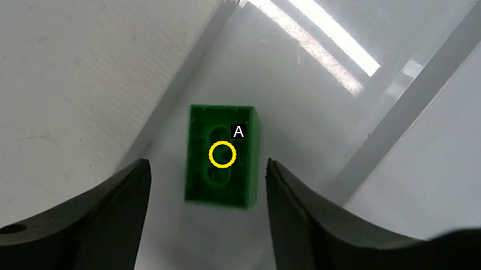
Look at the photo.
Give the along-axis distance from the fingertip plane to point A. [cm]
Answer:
1.5
